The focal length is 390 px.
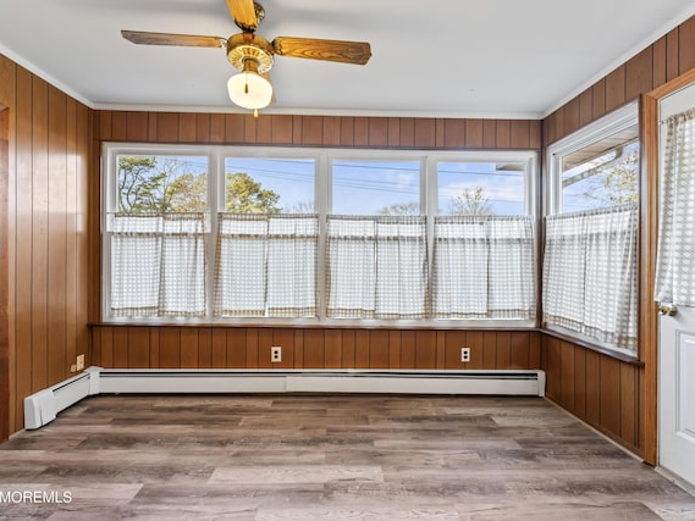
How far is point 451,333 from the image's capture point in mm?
3529

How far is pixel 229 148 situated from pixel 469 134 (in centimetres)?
215

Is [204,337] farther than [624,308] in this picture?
Yes

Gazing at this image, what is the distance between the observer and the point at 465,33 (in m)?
2.32

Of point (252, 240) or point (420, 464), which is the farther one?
point (252, 240)

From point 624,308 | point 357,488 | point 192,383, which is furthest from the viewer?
point 192,383

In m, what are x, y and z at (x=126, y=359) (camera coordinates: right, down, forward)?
(-1.94, 0.87, 3.42)

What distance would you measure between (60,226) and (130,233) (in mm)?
504

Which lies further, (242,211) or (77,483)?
(242,211)

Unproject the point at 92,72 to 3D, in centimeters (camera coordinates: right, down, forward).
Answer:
(-185, -136, 282)

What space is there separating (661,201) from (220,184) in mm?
3185

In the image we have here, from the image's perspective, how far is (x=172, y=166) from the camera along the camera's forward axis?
138 inches

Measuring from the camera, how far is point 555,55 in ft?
8.41

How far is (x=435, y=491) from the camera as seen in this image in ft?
6.80

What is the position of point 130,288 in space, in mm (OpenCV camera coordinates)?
(-1899, 245, 3402)

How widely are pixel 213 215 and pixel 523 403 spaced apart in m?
3.12

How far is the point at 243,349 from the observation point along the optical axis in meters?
3.48

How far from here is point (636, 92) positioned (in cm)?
248

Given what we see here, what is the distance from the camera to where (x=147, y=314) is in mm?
3418

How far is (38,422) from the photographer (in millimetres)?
2714

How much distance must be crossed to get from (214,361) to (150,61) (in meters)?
2.39

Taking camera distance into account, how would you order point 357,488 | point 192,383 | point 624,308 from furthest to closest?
1. point 192,383
2. point 624,308
3. point 357,488

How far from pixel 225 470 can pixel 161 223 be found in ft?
6.98
